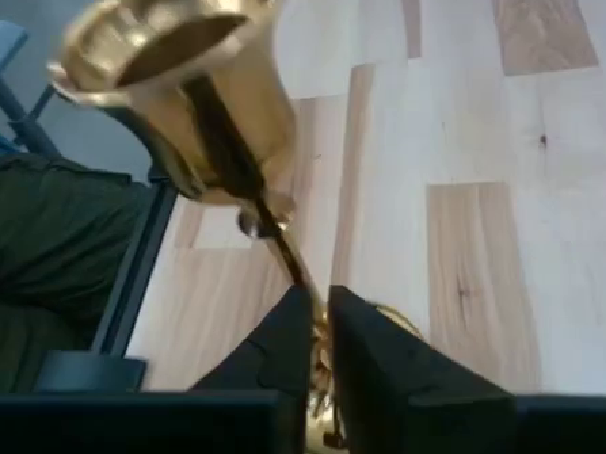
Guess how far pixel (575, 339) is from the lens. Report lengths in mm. 169
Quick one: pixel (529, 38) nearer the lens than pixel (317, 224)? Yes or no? no
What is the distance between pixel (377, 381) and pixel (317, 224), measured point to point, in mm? 160
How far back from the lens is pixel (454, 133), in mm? 234
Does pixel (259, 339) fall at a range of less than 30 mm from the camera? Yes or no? no
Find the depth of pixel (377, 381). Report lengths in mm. 65
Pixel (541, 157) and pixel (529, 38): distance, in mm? 90
